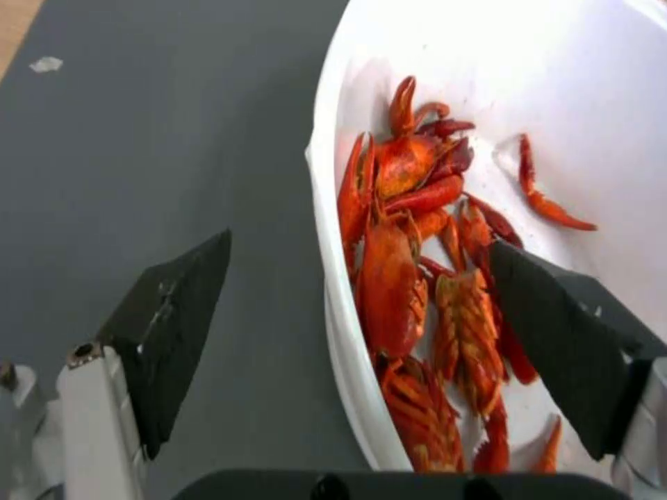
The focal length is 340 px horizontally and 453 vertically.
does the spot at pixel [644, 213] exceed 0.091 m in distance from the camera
yes
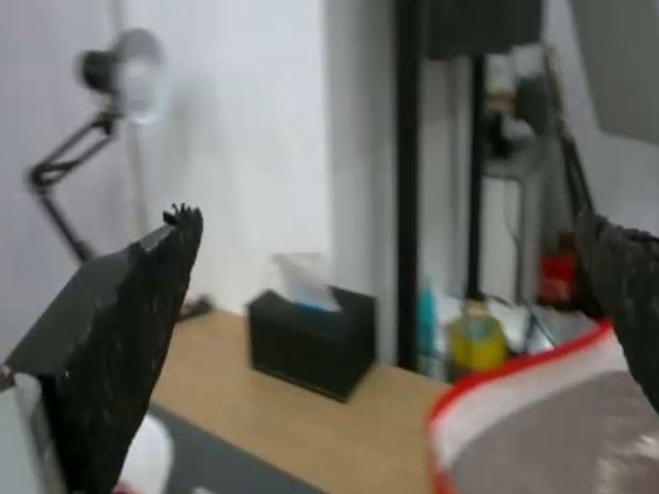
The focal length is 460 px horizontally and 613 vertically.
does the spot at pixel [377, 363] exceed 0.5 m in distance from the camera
yes
